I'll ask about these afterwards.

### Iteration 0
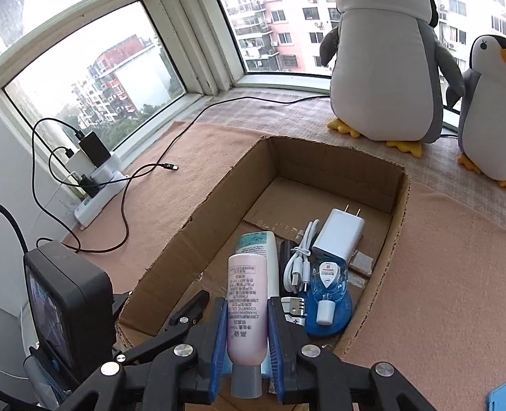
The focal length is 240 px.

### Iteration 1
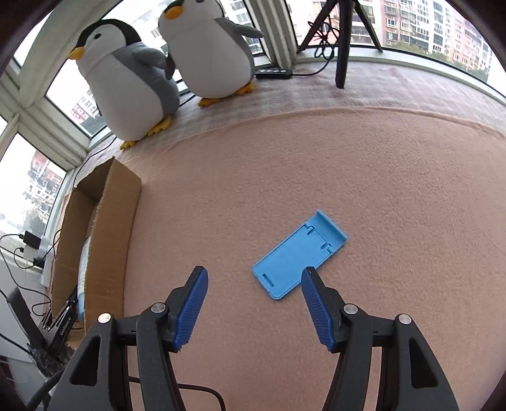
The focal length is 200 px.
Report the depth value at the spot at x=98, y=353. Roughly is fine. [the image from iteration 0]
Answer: Roughly 9 cm.
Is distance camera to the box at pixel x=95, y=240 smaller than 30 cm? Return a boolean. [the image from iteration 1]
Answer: True
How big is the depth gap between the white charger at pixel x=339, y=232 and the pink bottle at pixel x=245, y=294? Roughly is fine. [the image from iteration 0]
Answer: The white charger at pixel x=339, y=232 sits 10 cm further back.
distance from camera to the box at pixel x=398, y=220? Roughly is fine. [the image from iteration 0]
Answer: Depth: 18 cm.
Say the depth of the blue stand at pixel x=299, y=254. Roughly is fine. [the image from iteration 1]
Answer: Close to 15 cm.
